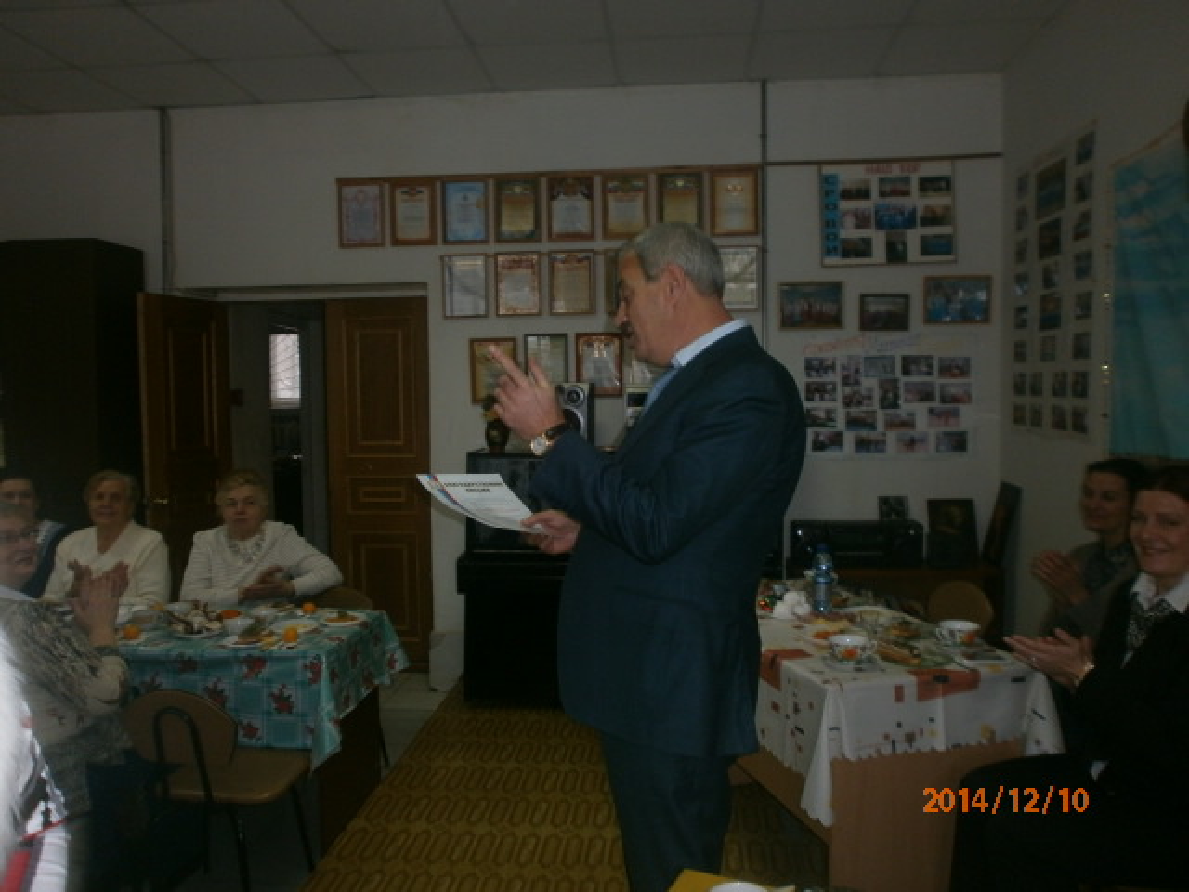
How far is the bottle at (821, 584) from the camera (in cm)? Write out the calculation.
Edges: (823, 544), (823, 614)
Physical size ≈ 21.5 cm
Apparent size = 614 - 544 = 70 px
Focal length ≈ 930 px
Depth = focal length * physical size / apparent size = 930 * 21.5 / 70 = 285.6 cm
